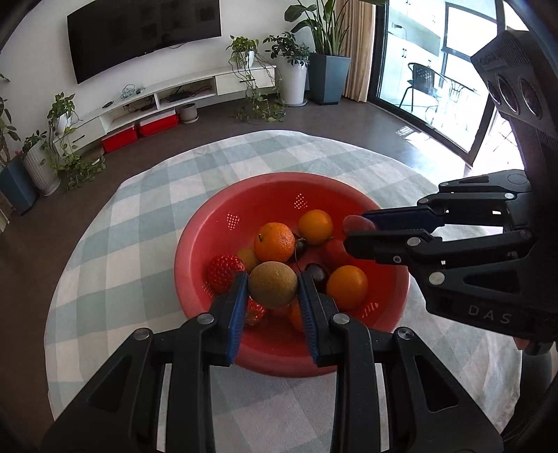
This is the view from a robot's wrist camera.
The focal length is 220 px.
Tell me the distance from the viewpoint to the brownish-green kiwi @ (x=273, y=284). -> Roughly 10.9 centimeters from the viewpoint.
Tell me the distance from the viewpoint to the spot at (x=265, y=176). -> Roughly 23.0 centimeters from the viewpoint.
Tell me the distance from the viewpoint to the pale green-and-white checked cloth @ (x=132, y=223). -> Roughly 26.2 centimeters from the viewpoint.
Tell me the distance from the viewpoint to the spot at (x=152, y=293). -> Roughly 19.6 centimeters from the viewpoint.
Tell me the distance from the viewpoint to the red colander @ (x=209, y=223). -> Roughly 19.6 centimeters from the viewpoint.
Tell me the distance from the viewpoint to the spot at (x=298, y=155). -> Roughly 36.1 centimeters from the viewpoint.
